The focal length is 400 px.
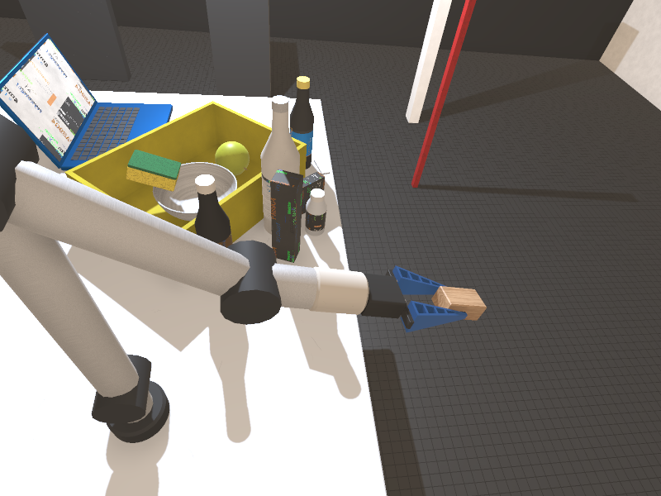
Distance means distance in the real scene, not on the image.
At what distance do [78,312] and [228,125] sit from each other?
0.756m

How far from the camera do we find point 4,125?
0.919 ft

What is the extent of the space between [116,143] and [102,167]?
0.803 feet

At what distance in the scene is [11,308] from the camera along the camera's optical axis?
705 millimetres

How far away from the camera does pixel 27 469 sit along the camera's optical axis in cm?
54.2

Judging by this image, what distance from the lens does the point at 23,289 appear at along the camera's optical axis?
0.333 meters

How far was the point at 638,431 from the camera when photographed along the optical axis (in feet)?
5.121

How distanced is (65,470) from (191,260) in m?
0.418

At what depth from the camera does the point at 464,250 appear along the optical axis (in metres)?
2.157

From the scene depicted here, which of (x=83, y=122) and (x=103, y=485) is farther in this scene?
(x=83, y=122)

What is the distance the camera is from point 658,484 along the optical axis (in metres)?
1.435

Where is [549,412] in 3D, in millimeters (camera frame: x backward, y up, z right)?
(-1581, -653, 870)

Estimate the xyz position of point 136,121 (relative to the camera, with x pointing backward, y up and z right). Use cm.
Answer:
(-112.2, 35.6, -54.7)

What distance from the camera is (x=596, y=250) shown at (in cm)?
225.5

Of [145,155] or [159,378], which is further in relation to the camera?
[145,155]

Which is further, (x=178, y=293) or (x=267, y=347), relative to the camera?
(x=178, y=293)

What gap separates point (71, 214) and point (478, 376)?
1683 millimetres
